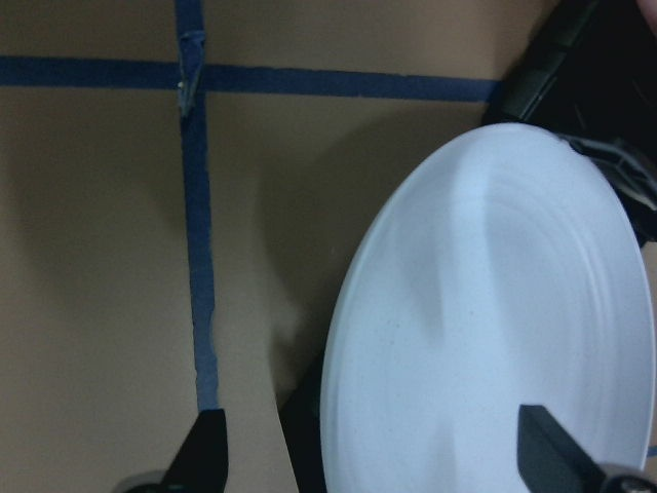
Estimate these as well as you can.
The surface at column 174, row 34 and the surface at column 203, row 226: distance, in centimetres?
around 7.3 cm
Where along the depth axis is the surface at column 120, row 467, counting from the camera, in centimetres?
around 21.7 cm
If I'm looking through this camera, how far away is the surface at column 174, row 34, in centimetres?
around 17.3 cm
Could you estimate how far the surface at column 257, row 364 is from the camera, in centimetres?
around 22.2 cm
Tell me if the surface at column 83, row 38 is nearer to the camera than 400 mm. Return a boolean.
true
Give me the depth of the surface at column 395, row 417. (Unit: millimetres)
around 203 mm
